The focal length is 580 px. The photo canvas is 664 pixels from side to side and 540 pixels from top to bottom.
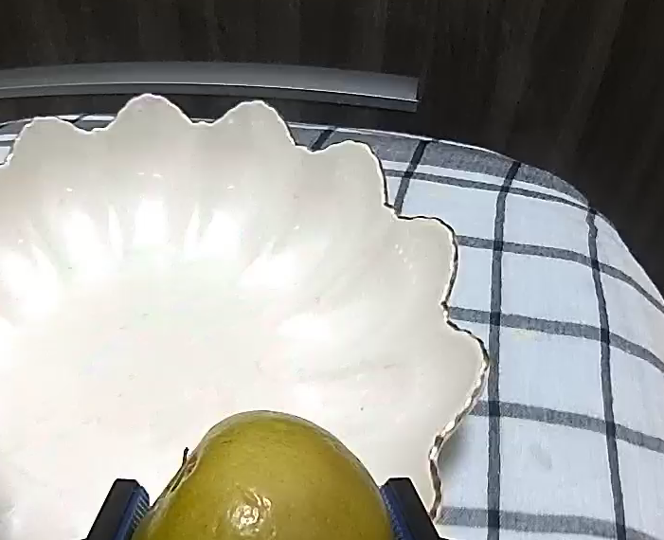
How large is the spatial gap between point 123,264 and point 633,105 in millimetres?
511

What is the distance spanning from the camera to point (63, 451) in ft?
0.757

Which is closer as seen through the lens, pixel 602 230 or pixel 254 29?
pixel 602 230

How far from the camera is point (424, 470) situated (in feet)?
0.596

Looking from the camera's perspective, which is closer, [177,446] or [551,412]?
[177,446]

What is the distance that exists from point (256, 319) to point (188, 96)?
0.363 meters

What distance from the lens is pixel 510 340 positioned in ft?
0.951

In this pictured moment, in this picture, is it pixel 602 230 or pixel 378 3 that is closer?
pixel 602 230

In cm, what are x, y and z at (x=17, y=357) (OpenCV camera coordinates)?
(-15.7, 4.1, 26.1)

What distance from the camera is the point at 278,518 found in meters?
0.082

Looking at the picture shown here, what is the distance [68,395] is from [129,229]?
0.328 feet

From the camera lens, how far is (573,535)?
0.220m

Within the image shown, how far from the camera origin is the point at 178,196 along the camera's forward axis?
0.309m

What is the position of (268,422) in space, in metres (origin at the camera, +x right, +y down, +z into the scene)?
(-0.011, 0.026, 0.099)

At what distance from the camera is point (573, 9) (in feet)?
1.534

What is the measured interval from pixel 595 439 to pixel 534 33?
390 millimetres

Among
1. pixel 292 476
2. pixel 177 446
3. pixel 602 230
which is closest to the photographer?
pixel 292 476

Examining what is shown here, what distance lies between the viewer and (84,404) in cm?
24.8

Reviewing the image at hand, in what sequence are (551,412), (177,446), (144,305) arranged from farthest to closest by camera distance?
(144,305), (551,412), (177,446)

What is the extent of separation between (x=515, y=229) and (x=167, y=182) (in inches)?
8.03

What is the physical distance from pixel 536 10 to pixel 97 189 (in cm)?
41.1

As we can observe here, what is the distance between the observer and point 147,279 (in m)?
0.298

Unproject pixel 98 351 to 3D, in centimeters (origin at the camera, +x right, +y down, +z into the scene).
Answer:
(-11.3, 3.9, 26.7)
